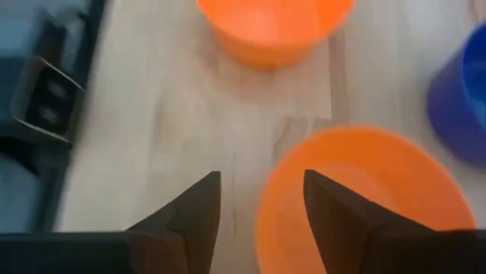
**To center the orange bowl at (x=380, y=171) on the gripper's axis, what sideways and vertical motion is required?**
8.4 centimetres to the right, 2.5 centimetres down.

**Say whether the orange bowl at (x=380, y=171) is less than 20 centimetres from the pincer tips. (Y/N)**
Y.

